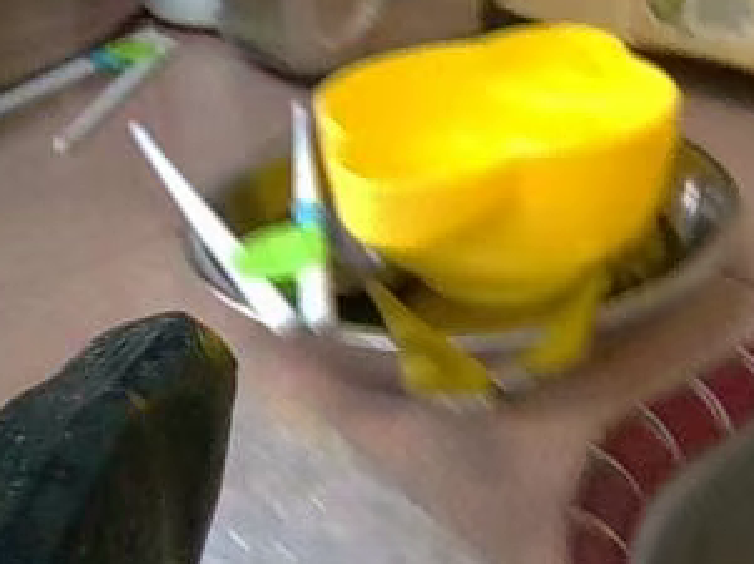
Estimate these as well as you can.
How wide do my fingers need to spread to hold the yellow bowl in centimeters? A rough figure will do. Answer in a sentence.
The yellow bowl is roughly 9 centimeters across.
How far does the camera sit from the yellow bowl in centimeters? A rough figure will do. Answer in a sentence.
The yellow bowl appears at a camera distance of 34 centimeters.
